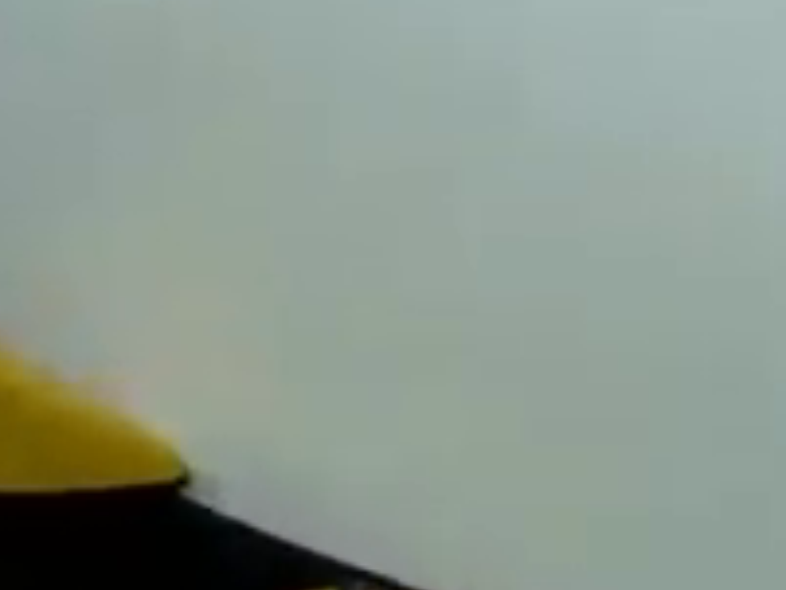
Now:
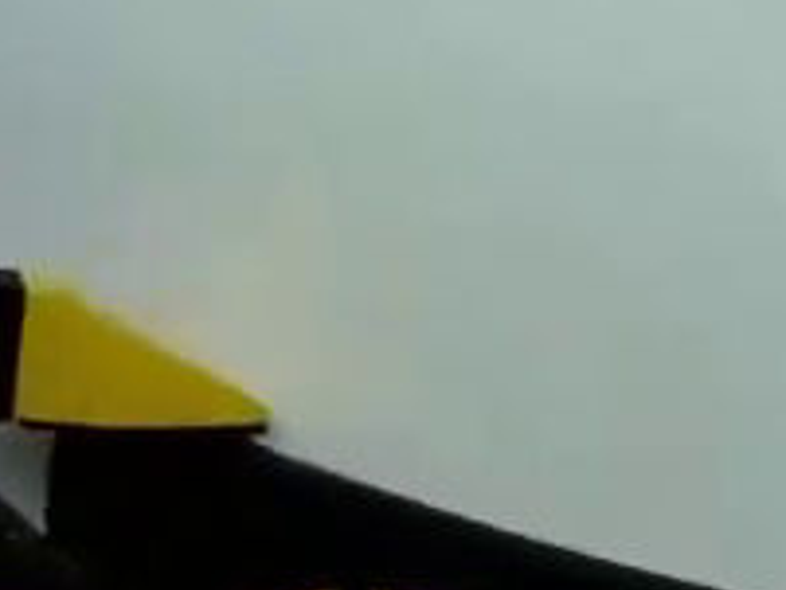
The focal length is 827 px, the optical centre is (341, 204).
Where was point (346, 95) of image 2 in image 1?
[273, 134]
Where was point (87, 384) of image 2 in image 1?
[6, 448]
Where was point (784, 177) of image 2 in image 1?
[721, 250]
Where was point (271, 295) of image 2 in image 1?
[191, 336]
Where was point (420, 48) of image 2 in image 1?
[352, 89]
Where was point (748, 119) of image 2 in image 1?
[689, 186]
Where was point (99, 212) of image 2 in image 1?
[23, 237]
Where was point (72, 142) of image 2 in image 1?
out of view
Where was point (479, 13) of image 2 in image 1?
[415, 55]
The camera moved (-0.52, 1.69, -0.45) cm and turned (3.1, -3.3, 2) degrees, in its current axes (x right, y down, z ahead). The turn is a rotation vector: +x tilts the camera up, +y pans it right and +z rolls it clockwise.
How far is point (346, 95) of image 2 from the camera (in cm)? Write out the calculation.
Match in image 1: (273, 134)
Lens distortion: small
Without the rotation = (273, 134) rotated by (-3.1, 3.3, -2) degrees = (319, 181)
Shift in y = 181 - 95 = 86 px
Pixels from centre = 181 - 204 = -23 px
Depth = (focal length * move down - pixels from centre * move ahead) / shift = (827 * 1.69 - (-23) * (-0.45)) / 86 = (1397.63 - 10.35) / 86 = 1387.28 / 86 = 16.1 cm
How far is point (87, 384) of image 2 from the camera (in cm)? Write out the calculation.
Match in image 1: (6, 448)
Lens distortion: too large to triangulate
Depth by eye ≈ 11.6 cm
